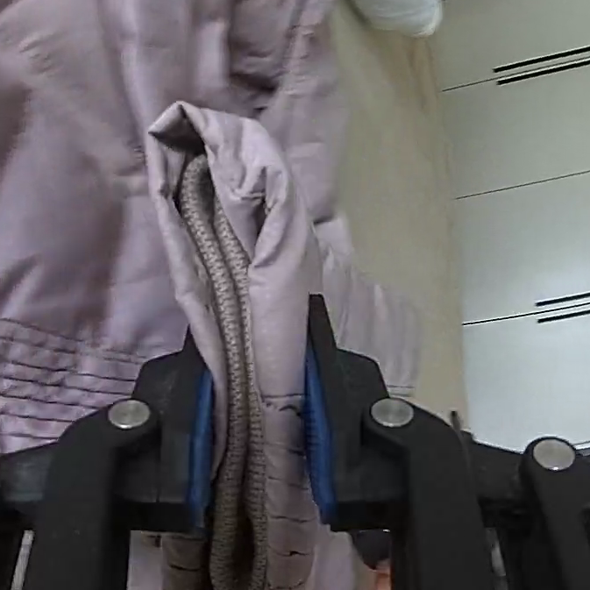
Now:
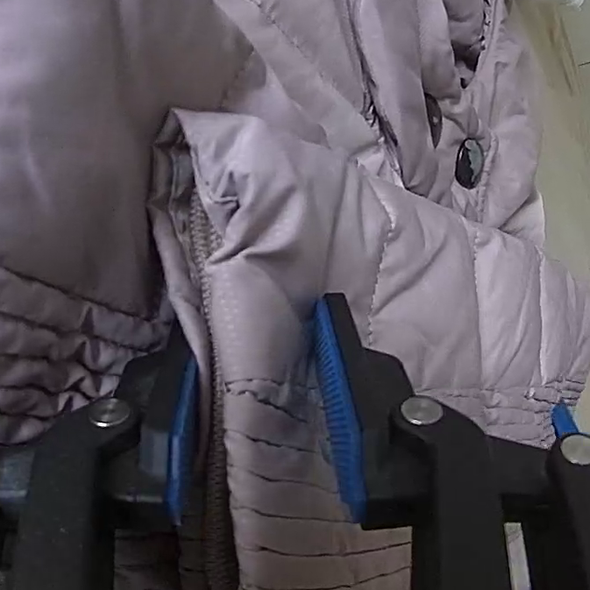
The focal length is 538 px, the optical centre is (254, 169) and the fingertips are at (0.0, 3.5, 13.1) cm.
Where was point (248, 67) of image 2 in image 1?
[29, 105]
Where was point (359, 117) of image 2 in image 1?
[123, 145]
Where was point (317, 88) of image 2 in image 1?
[79, 124]
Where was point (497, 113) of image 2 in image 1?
[289, 140]
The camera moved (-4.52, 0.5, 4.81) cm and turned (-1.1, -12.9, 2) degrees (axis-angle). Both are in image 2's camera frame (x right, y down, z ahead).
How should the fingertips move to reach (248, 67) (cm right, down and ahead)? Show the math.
Match in image 1: (29, 105)
Lens distortion: too large to triangulate
Depth by eye: about 13.1 cm
Right of the camera = (x - centre x) * depth / focal length = (248 - 254) * 13.1 / 538 = -0.1 cm
Down from the camera = (y - centre y) * depth / focal length = (67 - 169) * 13.1 / 538 = -2.5 cm
Offset = (right, down, depth) - fingertips = (-0.1, -2.5, 13.1) - (0.0, 3.5, 13.1) = (-0.1, -6.0, 0.0) cm
If I closed now, would that point be between the fingertips? no
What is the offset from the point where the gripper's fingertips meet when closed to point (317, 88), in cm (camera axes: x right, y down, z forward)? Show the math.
Match in image 1: (79, 124)
Lens distortion: too large to triangulate
Depth by eye: about 17.5 cm
Right of the camera = (x - centre x) * depth / focal length = (317 - 254) * 17.5 / 538 = 2.0 cm
Down from the camera = (y - centre y) * depth / focal length = (88 - 169) * 17.5 / 538 = -2.6 cm
Offset = (right, down, depth) - fingertips = (2.0, -2.6, 17.5) - (0.0, 3.5, 13.1) = (2.0, -6.1, 4.4) cm
If I closed now, would that point be between the fingertips? no
